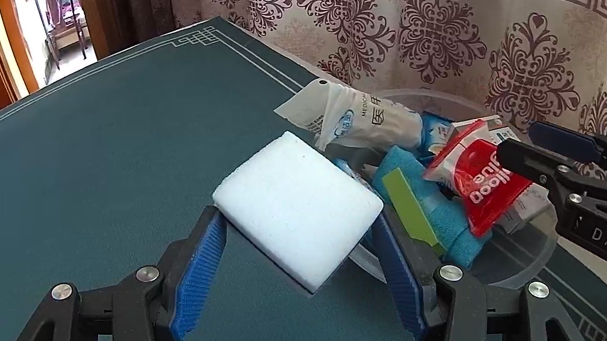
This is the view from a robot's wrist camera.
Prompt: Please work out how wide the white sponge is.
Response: About 5.1 cm

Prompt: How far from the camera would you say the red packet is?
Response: About 19.4 cm

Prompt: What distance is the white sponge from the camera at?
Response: About 11.0 cm

